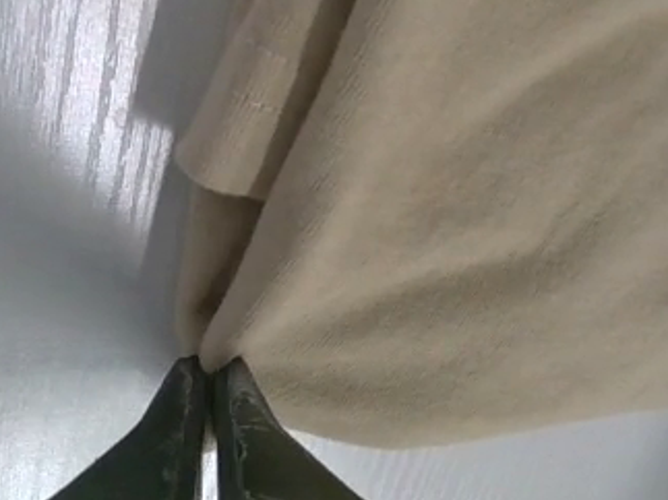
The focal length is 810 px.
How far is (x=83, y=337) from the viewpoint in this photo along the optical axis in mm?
133

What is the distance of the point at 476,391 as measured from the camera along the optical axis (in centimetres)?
19.8

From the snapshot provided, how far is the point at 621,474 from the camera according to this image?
29.6 cm

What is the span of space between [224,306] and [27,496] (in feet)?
0.178

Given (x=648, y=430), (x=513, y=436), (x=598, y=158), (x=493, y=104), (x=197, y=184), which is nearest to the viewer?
(x=197, y=184)

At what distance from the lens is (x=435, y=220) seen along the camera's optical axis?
162 millimetres

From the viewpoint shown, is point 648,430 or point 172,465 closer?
point 172,465

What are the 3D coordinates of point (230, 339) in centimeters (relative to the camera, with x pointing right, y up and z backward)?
(-1.9, -1.6, -14.3)

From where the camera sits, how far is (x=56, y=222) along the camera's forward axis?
12.1 cm

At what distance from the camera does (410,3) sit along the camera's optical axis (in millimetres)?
132

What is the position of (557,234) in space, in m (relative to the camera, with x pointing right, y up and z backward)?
(0.049, 0.003, -0.186)

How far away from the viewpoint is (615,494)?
0.303 m

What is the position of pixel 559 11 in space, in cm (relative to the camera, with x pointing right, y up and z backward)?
(4.0, 4.3, -15.4)

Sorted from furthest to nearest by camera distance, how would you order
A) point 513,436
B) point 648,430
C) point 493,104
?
1. point 648,430
2. point 513,436
3. point 493,104

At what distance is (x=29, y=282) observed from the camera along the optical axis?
0.402 ft

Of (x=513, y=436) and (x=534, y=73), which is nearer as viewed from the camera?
(x=534, y=73)

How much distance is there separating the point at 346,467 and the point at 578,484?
11.1 cm

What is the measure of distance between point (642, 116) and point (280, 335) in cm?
9.4

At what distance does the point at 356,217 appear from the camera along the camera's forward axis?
0.148 metres

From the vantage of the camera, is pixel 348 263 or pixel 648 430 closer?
pixel 348 263

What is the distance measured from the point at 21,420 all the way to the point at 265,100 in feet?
0.230

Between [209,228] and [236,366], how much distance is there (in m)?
0.024

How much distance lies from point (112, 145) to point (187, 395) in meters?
0.040
